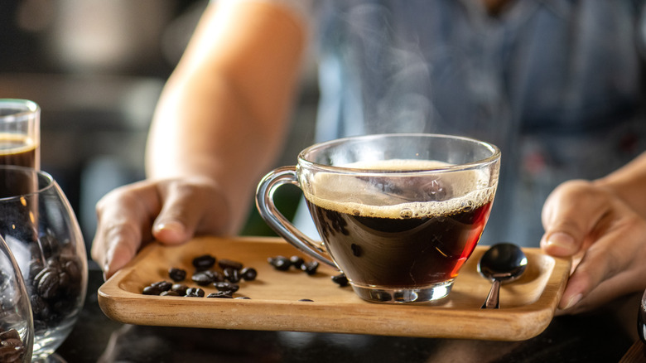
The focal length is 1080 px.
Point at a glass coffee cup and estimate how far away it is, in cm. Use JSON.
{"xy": [390, 210], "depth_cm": 48.6}
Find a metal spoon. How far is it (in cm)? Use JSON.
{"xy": [501, 268], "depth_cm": 54.3}
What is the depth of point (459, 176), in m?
0.487
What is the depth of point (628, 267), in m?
0.544
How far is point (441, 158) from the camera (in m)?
0.544
